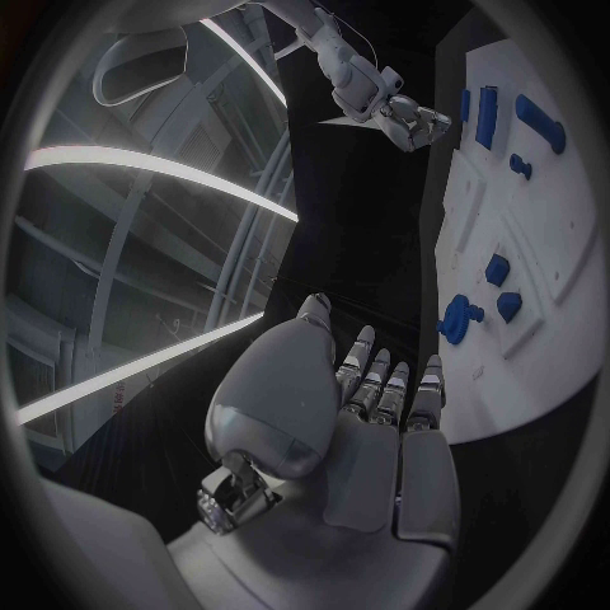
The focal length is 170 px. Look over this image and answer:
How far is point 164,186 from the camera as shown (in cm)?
151.9

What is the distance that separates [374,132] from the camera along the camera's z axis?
854mm

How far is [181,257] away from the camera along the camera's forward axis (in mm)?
1903

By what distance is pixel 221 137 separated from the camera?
2004mm

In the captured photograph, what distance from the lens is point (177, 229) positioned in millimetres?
1824

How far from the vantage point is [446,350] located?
0.194 m

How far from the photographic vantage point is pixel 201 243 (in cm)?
214.7

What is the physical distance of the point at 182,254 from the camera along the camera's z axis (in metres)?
1.907

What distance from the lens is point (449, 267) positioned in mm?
228
